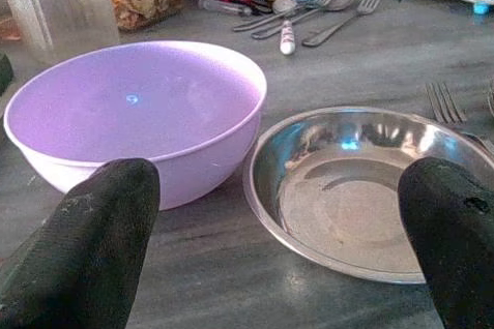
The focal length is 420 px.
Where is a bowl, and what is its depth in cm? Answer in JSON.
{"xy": [173, 103], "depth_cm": 28.1}
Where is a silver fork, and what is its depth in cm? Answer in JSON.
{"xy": [369, 3], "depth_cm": 53.6}
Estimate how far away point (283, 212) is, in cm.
22.4
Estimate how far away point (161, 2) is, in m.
0.48
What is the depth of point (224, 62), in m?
0.27
